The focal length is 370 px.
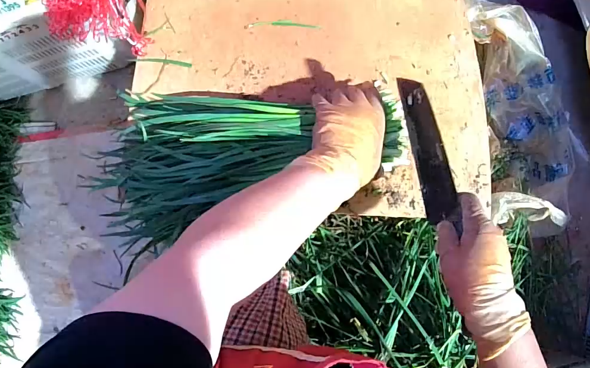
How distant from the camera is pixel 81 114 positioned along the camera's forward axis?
756mm

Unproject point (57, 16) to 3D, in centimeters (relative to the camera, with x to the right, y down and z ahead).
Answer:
(-31.9, -24.3, 39.4)

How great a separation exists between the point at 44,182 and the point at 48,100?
0.22 meters

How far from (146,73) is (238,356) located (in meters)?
0.45

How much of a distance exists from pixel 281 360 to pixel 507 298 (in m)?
0.20

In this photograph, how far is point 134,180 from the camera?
1.423 feet

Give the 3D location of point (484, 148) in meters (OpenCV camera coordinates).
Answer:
(0.289, -0.049, 0.496)

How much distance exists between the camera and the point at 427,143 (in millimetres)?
373

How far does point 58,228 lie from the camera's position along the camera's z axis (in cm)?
71.8

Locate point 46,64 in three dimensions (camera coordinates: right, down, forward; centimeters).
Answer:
(-53.7, -27.2, 64.4)

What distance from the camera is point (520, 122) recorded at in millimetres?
702

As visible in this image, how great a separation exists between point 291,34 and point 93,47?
0.43 metres

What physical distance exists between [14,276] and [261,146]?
764 millimetres

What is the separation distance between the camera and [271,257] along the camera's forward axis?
0.28 m

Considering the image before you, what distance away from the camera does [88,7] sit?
0.39 m

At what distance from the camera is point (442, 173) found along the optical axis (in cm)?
35.9

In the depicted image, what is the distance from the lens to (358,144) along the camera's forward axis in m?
0.38
